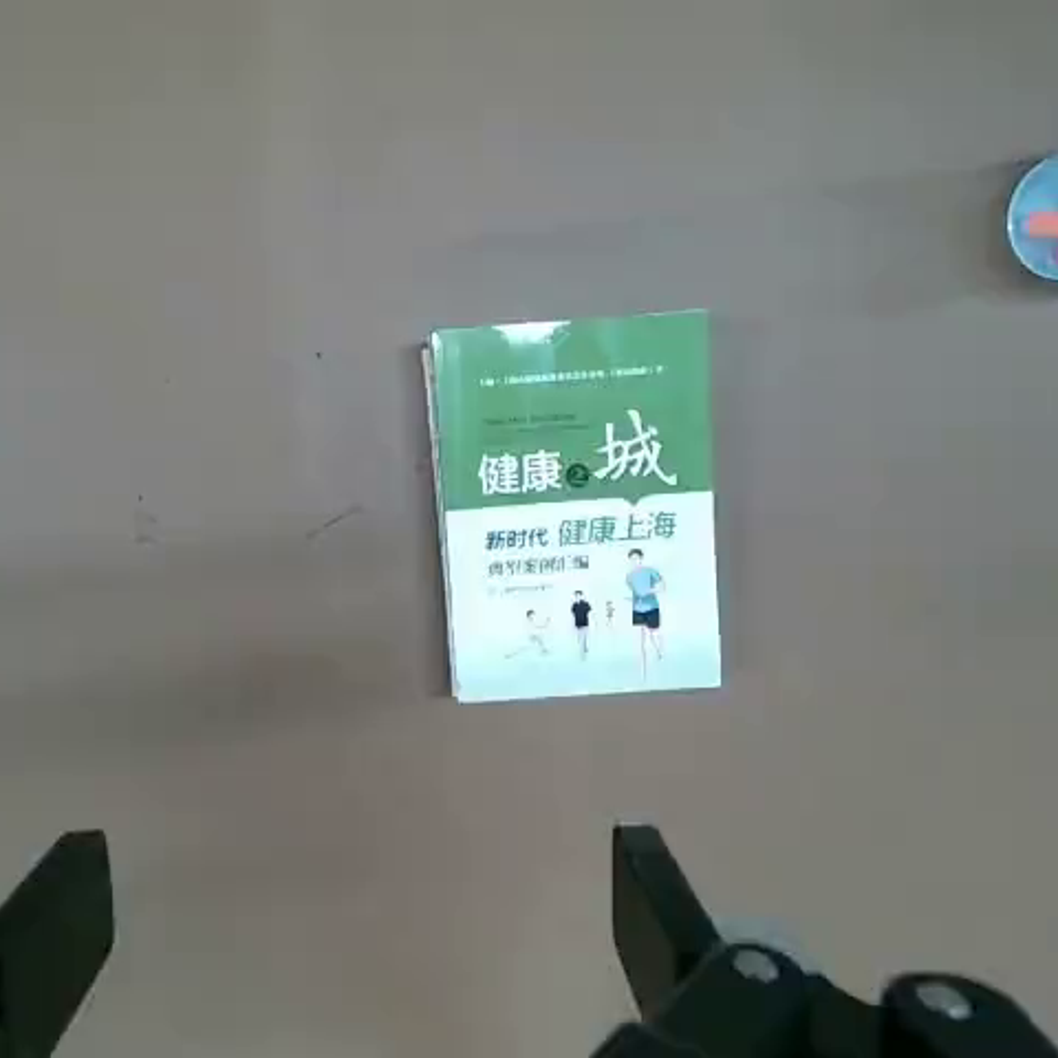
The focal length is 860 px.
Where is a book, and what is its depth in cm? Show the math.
Location: (571, 424)
Edge pixels: (564, 322), (589, 693)
Apparent span = √((589 - 564)² + (693 - 322)²) = 372 px
Real span ≈ 23.8 cm
Distance from the camera = focal length · real span / apparent span = 860 · 23.8 / 372 = 55.0 cm
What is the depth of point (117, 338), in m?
0.571
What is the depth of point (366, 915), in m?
0.620
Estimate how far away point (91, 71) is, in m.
0.551
